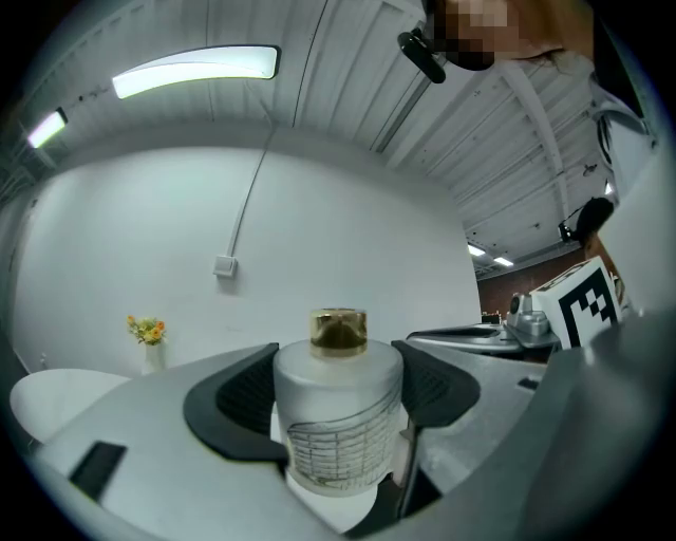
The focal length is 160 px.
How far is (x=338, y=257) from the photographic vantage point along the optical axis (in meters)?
0.847

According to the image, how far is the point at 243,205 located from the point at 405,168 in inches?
59.81

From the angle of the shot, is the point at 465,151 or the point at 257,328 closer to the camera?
the point at 257,328

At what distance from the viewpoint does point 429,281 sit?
1048mm

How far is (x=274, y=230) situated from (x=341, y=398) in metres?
0.826

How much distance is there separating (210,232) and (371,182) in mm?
1117

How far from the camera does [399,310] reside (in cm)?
89.1

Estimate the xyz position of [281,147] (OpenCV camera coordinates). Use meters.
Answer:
(-0.412, -0.876, 0.947)

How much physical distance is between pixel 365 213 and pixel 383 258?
317mm

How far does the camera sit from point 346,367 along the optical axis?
0.060 m

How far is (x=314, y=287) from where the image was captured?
756 millimetres

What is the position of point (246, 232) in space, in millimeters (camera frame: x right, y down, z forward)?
(-457, -180, 717)

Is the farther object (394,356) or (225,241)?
(225,241)

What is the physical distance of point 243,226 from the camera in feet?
2.360

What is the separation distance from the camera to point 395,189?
1213 mm

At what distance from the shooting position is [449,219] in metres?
1.425

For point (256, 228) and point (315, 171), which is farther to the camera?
point (315, 171)
